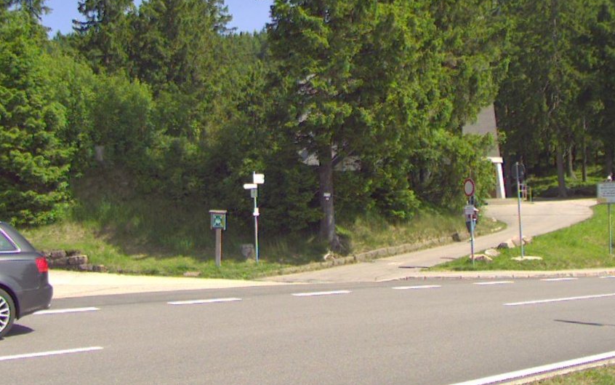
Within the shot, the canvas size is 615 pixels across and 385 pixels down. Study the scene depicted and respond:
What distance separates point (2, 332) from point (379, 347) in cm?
441

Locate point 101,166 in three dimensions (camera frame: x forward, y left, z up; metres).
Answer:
(30.41, 9.02, 1.13)

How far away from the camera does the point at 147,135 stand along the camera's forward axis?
31.8 meters

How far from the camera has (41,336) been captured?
8.01 m

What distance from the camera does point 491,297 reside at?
13.5m

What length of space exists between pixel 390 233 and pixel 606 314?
18329mm

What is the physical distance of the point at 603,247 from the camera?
2923 centimetres

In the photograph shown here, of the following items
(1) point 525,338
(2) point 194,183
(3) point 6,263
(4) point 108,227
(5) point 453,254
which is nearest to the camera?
(3) point 6,263

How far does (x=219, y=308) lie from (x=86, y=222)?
18.8 m

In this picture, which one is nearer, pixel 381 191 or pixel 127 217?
pixel 127 217

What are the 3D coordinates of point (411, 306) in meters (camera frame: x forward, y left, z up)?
(11.71, -1.61, -1.74)

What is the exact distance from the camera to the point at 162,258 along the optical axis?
82.9 ft

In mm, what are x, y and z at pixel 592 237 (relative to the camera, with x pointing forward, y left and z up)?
(31774, -11617, -1826)

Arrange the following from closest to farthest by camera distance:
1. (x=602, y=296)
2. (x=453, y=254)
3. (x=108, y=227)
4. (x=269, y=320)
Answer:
1. (x=269, y=320)
2. (x=602, y=296)
3. (x=453, y=254)
4. (x=108, y=227)

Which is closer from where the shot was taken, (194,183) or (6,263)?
(6,263)

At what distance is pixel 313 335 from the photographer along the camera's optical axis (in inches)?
340

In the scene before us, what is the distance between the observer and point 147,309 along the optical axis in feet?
35.1

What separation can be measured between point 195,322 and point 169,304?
2.13 m

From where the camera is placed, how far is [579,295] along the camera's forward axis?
46.7ft

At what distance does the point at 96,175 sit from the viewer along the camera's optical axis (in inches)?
1184

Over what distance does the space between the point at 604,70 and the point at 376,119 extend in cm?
4867

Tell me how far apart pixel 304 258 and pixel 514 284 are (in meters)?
10.5

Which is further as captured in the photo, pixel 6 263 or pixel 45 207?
pixel 45 207
